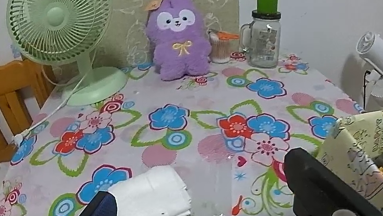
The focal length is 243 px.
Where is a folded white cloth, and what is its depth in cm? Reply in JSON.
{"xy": [154, 200], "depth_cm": 26.2}
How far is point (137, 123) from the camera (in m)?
0.427
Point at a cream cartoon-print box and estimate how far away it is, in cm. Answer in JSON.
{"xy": [355, 152], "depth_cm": 21.4}
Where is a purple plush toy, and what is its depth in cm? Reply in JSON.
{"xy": [177, 38], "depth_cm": 52.9}
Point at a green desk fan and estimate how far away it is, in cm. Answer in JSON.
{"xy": [59, 22], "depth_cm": 33.7}
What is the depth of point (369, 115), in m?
0.256
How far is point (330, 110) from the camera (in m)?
0.443
